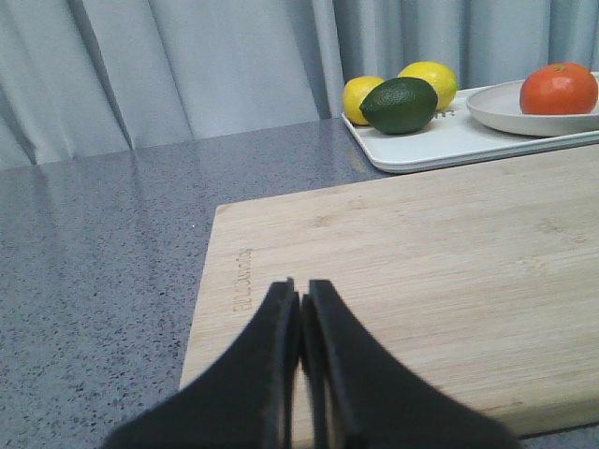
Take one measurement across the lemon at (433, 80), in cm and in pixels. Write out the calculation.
Actual size: about 7.2 cm
Edge pixels: (412, 62), (454, 97)
Apparent size = sqrt((454 - 412)^2 + (97 - 62)^2) = 55 px
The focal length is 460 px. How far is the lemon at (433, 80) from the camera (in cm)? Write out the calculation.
Distance from the camera = focal length * actual size / apparent size = 460 * 7.2 / 55 = 60.2 cm
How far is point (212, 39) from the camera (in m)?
0.626
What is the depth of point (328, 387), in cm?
7.9
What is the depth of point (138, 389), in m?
0.221
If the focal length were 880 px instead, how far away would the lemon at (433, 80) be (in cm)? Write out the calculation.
Distance from the camera = focal length * actual size / apparent size = 880 * 7.2 / 55 = 115.2 cm
